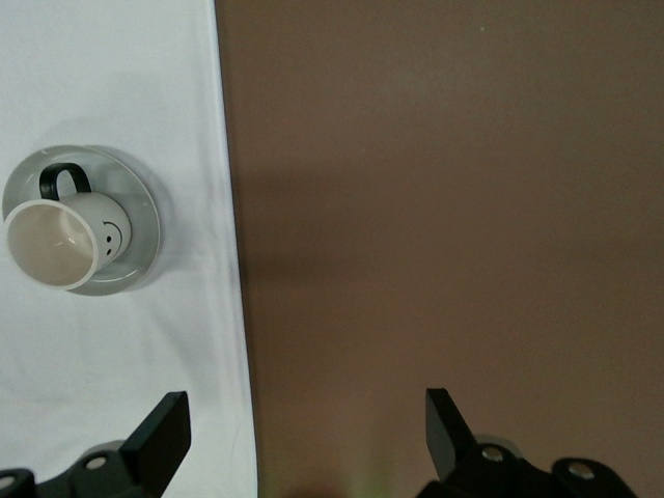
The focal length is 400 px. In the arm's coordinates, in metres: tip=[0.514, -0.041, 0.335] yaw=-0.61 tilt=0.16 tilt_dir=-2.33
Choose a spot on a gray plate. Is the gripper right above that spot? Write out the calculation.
Gray plate: pixel (114, 181)
Where the gripper would land: (329, 224)
Offset right in the image ≈ -0.253 m
Offset up in the image ≈ 0.055 m
Image right, in the arm's axes = (cos(yaw), sin(yaw)) = (cos(-0.61), sin(-0.61)) = (0.820, -0.573)
Image up, in the arm's axes = (-sin(yaw), cos(yaw)) = (0.573, 0.820)
Move = offset right × image right + offset up × image up = -0.253 × (0.820, -0.573) + 0.055 × (0.573, 0.820) = (-0.176, 0.190) m
Target = tip + move = (0.514, -0.041) + (-0.176, 0.190) = (0.338, 0.149) m
Length of the move = √((-0.176)² + 0.190²) = 0.259 m
Lined up (within 0.02 m)? 0.259 ≥ 0.02, so no
